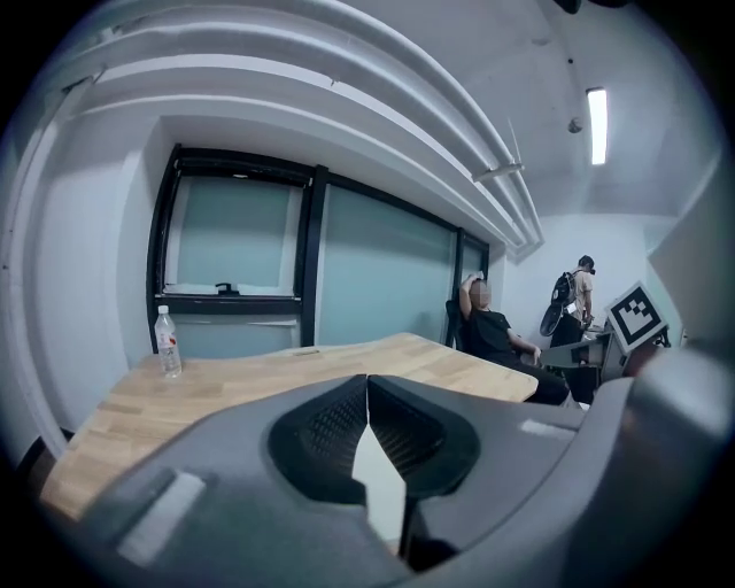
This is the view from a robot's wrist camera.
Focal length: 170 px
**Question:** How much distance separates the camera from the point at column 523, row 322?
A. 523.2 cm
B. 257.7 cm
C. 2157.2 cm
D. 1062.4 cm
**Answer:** B. 257.7 cm

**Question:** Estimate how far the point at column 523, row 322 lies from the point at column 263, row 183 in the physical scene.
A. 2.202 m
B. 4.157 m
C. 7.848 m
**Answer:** B. 4.157 m

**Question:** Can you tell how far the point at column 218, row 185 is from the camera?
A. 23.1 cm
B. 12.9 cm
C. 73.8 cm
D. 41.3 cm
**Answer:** C. 73.8 cm

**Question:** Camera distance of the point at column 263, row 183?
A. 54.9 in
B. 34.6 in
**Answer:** B. 34.6 in

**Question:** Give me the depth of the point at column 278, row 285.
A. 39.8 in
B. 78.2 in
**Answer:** A. 39.8 in

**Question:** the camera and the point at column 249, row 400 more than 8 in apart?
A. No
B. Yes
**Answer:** B. Yes

